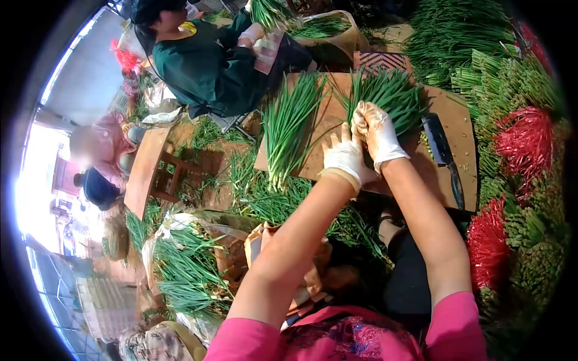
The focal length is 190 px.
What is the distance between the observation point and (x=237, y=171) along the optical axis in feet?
3.618

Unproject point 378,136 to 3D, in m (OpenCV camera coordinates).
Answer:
(0.132, -0.072, 0.269)

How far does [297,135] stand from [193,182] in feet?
3.442

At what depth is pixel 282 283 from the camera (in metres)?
0.232

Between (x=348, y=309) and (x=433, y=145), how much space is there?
46.6 centimetres

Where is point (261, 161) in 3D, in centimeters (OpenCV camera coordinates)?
(-10.3, -5.8, 54.8)

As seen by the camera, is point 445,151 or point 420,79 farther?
point 420,79

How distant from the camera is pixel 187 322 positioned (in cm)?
52.4

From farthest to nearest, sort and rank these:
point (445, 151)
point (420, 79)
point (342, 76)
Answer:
point (420, 79)
point (342, 76)
point (445, 151)

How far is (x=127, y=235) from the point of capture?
1363mm

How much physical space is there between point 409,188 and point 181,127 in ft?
6.208

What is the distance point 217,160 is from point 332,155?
1054 millimetres

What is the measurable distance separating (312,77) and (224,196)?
2.815ft

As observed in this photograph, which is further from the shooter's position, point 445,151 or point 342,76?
point 342,76

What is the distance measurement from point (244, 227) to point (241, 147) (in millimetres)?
645

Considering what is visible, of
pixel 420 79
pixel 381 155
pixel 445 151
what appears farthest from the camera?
pixel 420 79

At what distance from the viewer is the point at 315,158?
0.508 meters

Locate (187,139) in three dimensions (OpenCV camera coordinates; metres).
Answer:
(-0.942, -0.363, 1.387)

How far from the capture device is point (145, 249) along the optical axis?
62.0cm

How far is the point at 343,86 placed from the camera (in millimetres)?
537

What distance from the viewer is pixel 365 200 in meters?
0.708

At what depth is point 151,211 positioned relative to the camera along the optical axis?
127.0 cm
